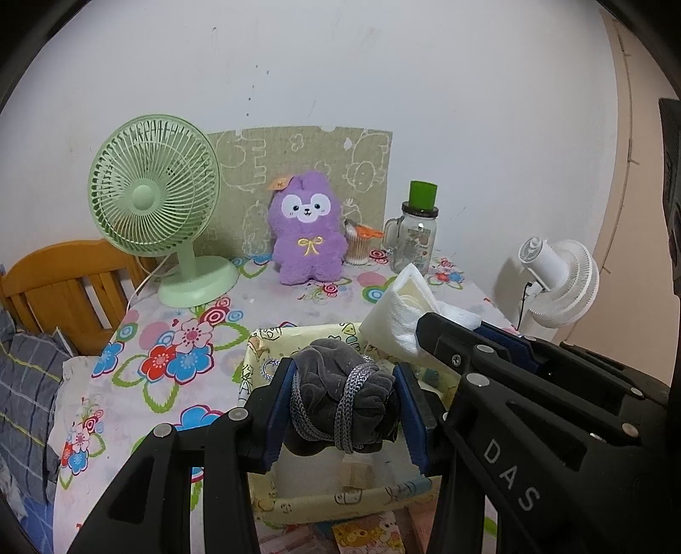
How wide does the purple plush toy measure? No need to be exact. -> Approx. 12 cm
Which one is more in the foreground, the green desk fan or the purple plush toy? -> The green desk fan
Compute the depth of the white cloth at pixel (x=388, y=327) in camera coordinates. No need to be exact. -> Approx. 13 cm
